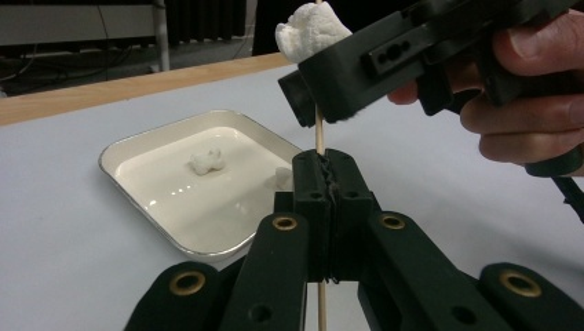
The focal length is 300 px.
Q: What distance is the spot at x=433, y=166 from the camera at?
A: I'd say 13.8 inches.
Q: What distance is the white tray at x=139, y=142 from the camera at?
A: I'd say 10.7 inches.
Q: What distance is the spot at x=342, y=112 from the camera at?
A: I'd say 4.2 inches.
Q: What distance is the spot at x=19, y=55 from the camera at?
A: I'd say 60.4 inches.
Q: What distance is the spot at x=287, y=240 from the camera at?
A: I'd say 2.7 inches.
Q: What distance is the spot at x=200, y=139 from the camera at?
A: I'd say 12.2 inches.
